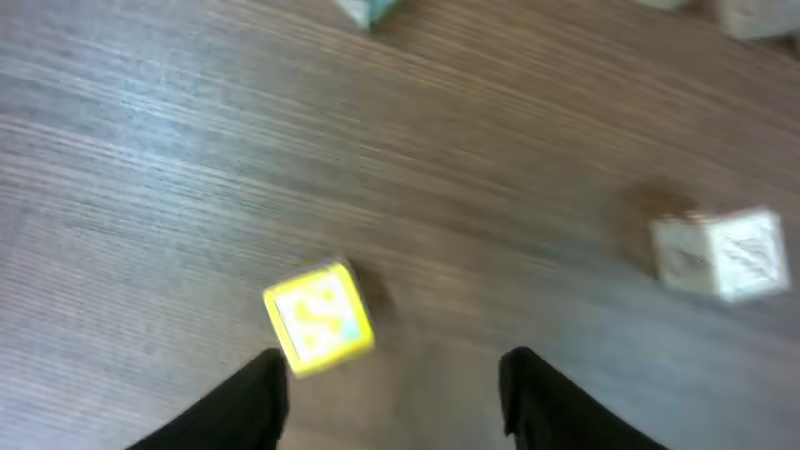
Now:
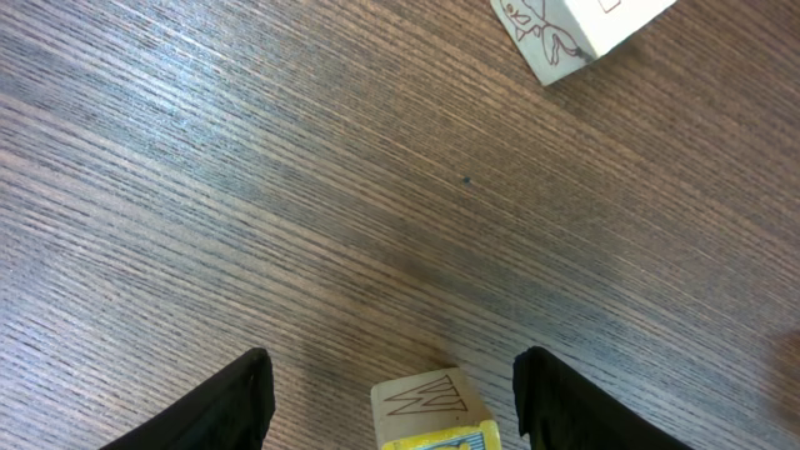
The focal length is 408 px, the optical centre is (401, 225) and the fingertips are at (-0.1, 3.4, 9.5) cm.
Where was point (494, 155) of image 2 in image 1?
[338, 88]
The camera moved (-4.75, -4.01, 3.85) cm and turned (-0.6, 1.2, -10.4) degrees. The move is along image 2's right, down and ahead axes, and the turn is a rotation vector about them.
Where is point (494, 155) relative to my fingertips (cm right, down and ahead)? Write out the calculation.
In image 1: (338, 88)
Lens distortion: small
Corrected for the turn = (338, 88) rotated by (0.6, -1.2, 10.4) degrees = (355, 73)
Shift in x = 355 - 494 = -139 px
Pixels from centre = 355 - 401 = -46 px
Depth = (focal length × move right - pixels from centre × move ahead) / shift = (408 × (-4.75) - (-46) × 3.85) / (-139) = (-1938 - (-177.1)) / (-139) = -1760.9 / (-139) = 12.7 cm
Right of the camera = (x - centre x) × depth / focal length = (494 - 401) × 12.7 / 408 = 2.9 cm
Down from the camera = (y - centre y) × depth / focal length = (155 - 225) × 12.7 / 408 = -2.2 cm
From the fingertips = (right, down, depth) - fingertips = (2.9, -2.2, 12.7) - (-0.1, 3.4, 9.5) = (3.0, -5.6, 3.2) cm
Between the fingers? no
